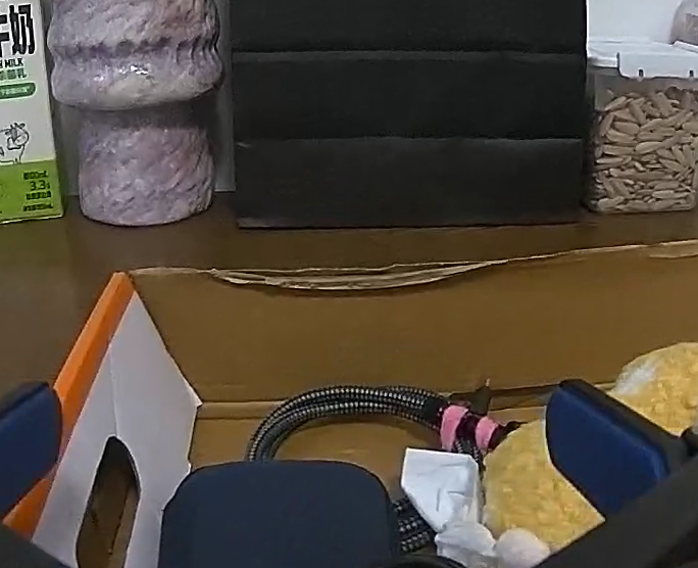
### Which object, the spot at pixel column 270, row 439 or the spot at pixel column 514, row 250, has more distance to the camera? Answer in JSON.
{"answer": "spot at pixel column 514, row 250"}

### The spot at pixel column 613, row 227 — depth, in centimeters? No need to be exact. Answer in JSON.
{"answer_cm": 55}

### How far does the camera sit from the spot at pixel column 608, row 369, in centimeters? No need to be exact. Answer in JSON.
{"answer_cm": 34}

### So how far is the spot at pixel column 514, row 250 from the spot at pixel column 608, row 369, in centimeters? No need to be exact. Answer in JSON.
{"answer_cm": 19}

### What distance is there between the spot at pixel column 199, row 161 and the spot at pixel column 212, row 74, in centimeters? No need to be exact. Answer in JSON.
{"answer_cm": 7}

